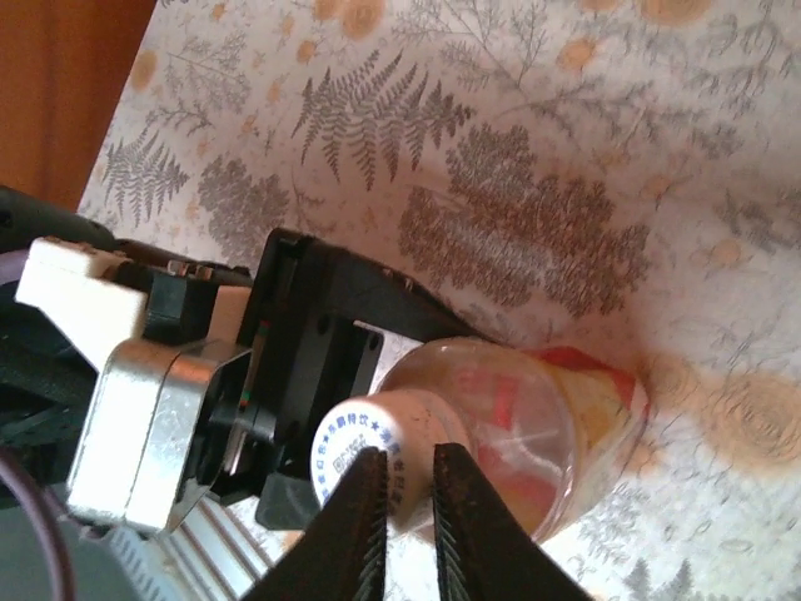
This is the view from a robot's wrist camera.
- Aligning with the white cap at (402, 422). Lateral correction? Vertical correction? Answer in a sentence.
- Shift 0.2 cm left and 0.7 cm up.
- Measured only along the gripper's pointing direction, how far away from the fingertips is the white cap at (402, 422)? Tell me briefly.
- Still 0.5 cm.
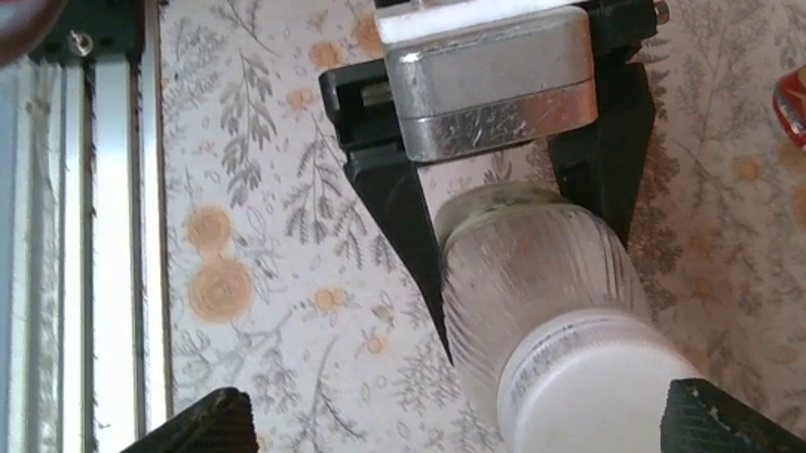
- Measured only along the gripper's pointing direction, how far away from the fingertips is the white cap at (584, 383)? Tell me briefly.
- Still 0.8 cm.
